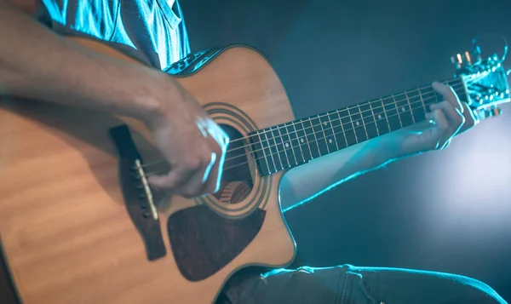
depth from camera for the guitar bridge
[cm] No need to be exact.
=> approximately 60 cm
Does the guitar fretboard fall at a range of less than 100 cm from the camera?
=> yes
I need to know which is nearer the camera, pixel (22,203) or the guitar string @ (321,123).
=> pixel (22,203)
